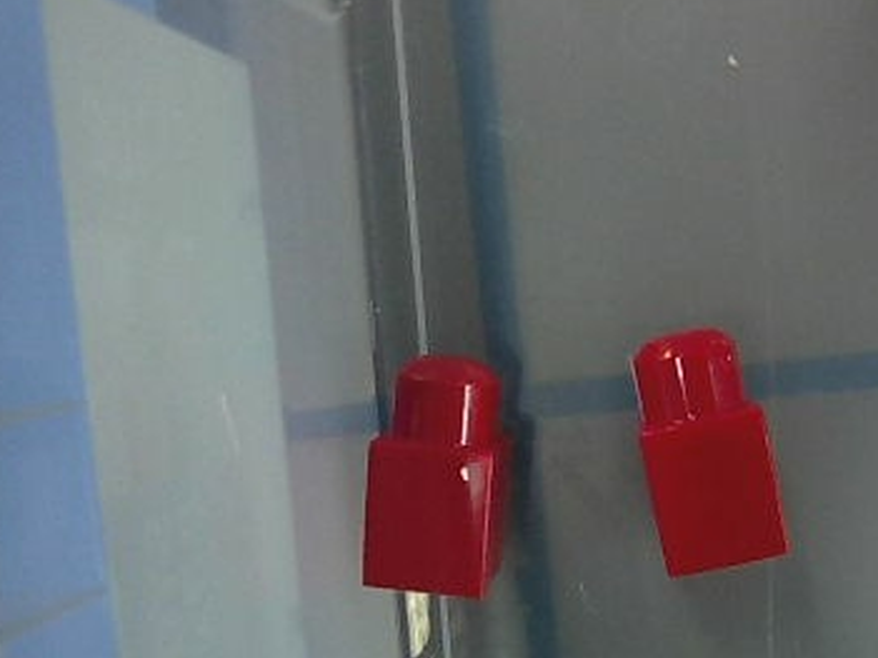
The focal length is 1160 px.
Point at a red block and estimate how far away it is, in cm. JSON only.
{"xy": [701, 439], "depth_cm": 27.6}
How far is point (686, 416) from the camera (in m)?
0.278
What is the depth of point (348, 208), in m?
0.302
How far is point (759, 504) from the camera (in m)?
0.279
